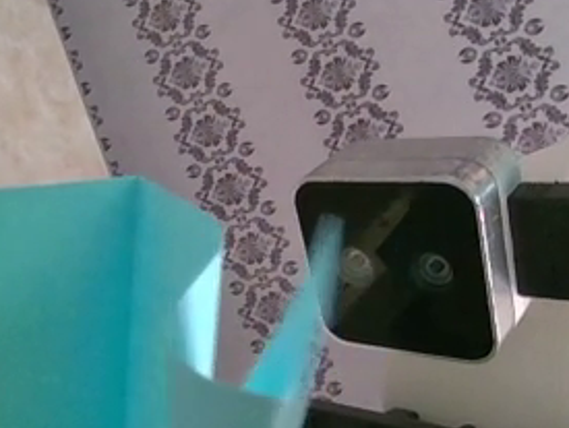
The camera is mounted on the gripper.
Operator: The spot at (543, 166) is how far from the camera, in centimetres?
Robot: about 16.4 cm
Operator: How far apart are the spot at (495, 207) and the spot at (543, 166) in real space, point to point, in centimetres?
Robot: about 1.9 cm
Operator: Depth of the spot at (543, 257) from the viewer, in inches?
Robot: about 6.2 in
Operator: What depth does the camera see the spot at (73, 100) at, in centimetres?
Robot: about 68.8 cm
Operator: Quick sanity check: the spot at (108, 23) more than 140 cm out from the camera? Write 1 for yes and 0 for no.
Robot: 0
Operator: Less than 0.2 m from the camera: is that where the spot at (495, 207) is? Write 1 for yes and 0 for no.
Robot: 1
